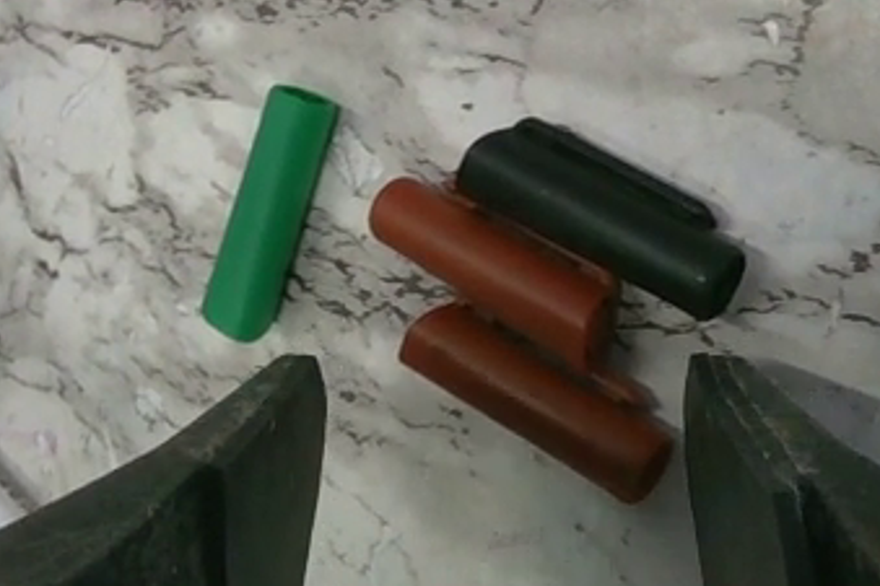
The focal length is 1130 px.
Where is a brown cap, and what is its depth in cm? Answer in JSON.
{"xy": [600, 436], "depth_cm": 15.3}
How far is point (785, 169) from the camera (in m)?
0.147
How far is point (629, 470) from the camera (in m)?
0.152
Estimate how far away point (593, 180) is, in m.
0.153
